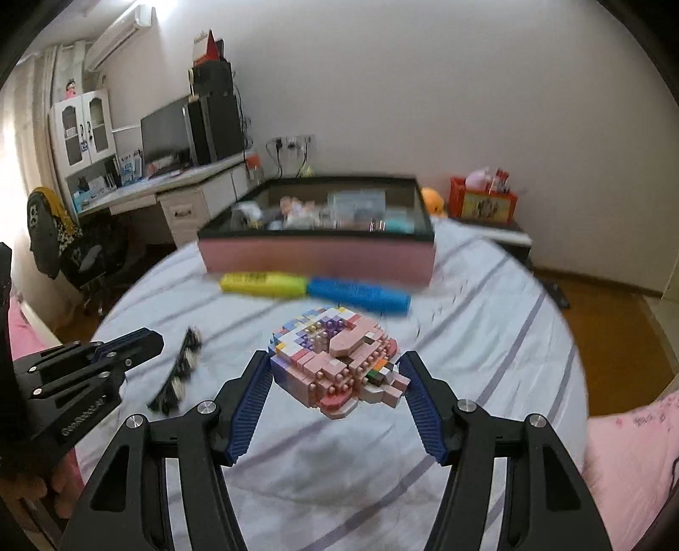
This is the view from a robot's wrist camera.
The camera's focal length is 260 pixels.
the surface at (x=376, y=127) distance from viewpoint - 113 centimetres
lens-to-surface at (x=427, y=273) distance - 26 centimetres
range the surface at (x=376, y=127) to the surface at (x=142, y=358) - 136 centimetres
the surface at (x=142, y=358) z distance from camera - 14 centimetres
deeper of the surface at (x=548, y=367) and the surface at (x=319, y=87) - the surface at (x=319, y=87)
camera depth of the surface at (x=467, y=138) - 104 centimetres
